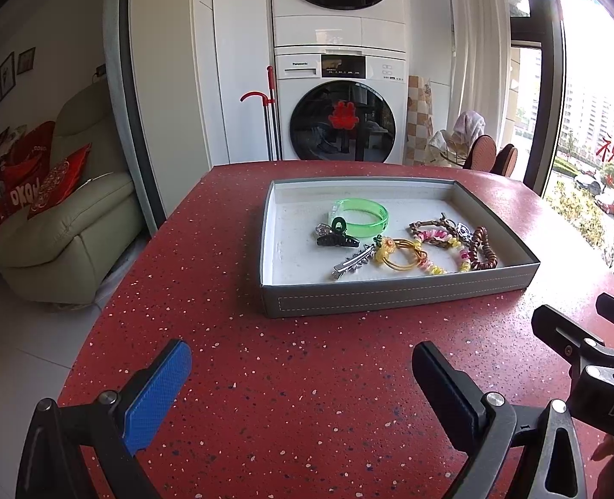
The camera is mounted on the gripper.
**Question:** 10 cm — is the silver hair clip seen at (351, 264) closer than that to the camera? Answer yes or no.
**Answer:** No.

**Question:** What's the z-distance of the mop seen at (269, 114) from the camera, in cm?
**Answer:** Looks like 90.1 cm.

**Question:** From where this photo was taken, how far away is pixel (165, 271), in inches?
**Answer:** Pixel (165, 271) sits about 10.5 in away.

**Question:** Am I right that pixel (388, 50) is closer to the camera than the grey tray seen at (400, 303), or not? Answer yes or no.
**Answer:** No.

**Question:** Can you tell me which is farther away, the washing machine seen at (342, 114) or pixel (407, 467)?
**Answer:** The washing machine seen at (342, 114) is the more distant one.

